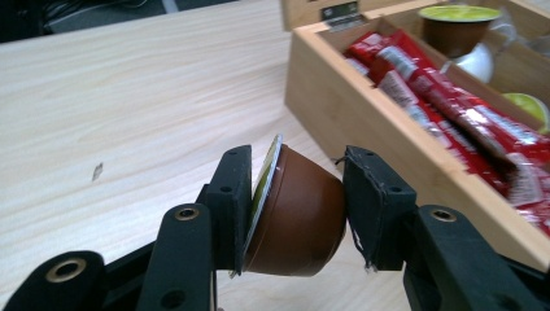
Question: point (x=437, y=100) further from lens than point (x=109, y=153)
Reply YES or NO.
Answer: NO

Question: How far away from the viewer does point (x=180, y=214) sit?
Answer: around 70 millimeters

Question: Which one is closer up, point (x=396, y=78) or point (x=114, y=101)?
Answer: point (x=396, y=78)

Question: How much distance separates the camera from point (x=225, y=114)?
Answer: around 255 millimeters

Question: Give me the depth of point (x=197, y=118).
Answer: around 250 millimeters

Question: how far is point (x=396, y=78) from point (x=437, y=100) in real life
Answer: around 28 millimeters

